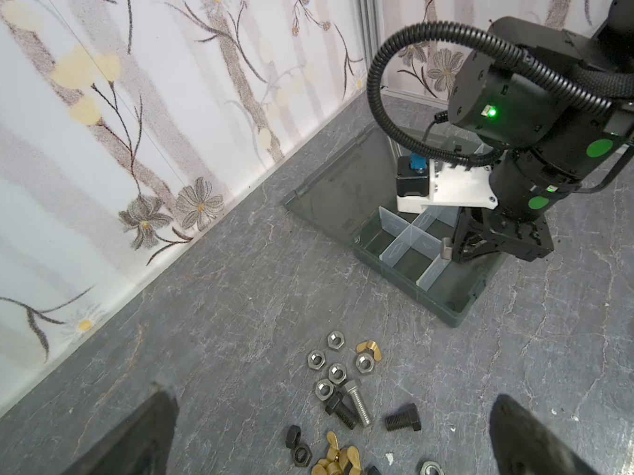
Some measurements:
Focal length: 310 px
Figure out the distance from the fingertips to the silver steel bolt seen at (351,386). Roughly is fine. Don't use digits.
Three hundred forty-seven millimetres

